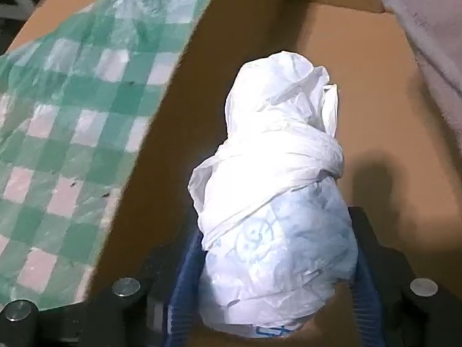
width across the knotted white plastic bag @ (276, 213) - 42 millimetres
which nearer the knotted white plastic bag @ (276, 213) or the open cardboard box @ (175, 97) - The knotted white plastic bag
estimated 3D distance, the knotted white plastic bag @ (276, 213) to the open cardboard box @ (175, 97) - 115 millimetres
